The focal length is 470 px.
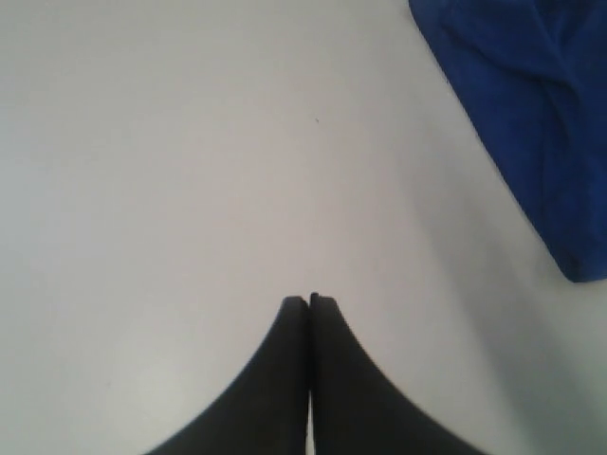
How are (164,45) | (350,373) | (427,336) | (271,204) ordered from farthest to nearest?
1. (164,45)
2. (271,204)
3. (427,336)
4. (350,373)

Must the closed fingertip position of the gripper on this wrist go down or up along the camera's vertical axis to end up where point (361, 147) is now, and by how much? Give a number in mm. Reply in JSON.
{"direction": "up", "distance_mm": 86}

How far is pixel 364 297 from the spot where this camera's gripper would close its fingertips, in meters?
0.25

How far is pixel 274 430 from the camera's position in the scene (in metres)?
0.06

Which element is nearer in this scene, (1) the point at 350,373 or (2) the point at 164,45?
(1) the point at 350,373

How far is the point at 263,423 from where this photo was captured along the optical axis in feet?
0.22

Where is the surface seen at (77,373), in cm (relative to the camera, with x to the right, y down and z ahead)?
(-17.1, 12.7, 35.9)

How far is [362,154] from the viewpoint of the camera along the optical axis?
42.0 centimetres

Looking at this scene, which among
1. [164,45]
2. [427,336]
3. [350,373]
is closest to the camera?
[350,373]

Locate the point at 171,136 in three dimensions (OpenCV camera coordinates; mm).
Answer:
(-124, -67, 444)

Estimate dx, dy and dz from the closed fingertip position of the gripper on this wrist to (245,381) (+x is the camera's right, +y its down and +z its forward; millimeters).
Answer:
(-11, -3, -41)

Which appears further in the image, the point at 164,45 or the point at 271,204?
the point at 164,45

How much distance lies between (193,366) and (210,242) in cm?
9.9

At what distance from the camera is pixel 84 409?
0.35 m

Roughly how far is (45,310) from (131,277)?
72 millimetres

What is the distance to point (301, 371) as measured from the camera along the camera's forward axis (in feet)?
0.28

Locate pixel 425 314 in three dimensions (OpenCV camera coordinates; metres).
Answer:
(0.094, 0.082, 0.357)

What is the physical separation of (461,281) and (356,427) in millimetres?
324

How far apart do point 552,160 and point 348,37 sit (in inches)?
8.98

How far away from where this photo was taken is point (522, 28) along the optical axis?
0.43 m

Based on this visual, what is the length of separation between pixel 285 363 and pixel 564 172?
36.6 centimetres

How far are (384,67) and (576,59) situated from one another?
0.17 meters

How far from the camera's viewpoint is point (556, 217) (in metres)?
0.37

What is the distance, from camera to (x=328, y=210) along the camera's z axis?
1.311ft

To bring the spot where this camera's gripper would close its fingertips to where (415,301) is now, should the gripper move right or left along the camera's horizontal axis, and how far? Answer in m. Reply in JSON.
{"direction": "right", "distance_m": 0.086}

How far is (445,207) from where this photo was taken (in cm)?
39.3
